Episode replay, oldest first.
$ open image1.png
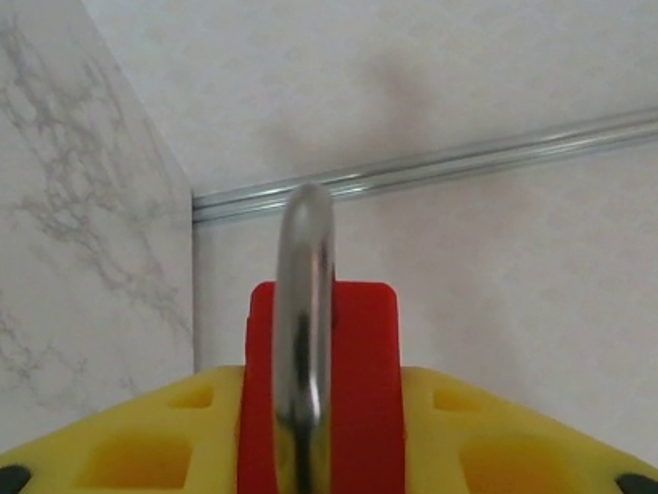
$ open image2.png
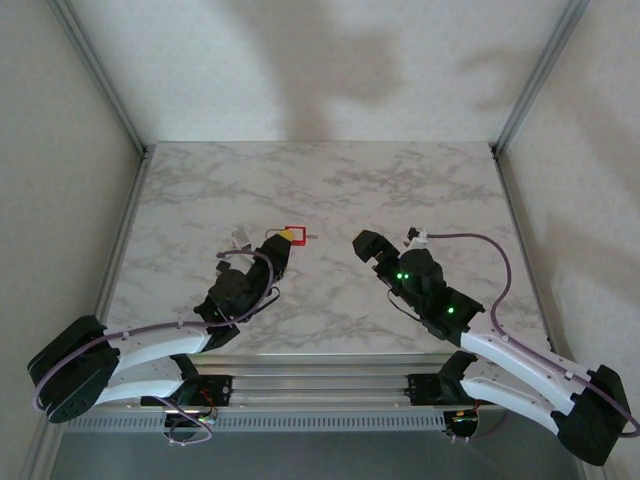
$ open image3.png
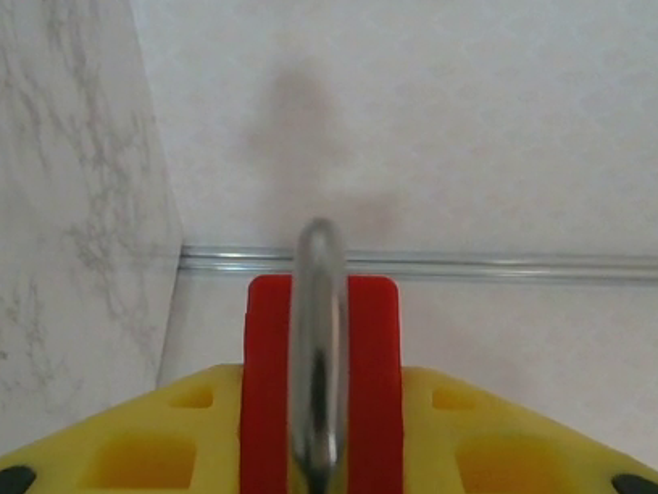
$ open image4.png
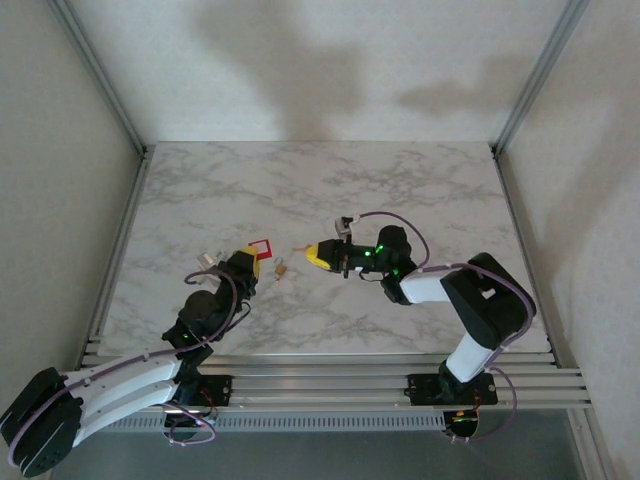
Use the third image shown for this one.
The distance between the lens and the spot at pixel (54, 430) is forty-nine centimetres.
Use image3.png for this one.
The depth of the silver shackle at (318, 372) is six centimetres.
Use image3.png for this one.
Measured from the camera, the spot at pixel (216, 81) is seventy-one centimetres away.
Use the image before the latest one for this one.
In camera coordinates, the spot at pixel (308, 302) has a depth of seven centimetres.
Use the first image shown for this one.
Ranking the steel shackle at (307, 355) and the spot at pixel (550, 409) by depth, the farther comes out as the spot at pixel (550, 409).
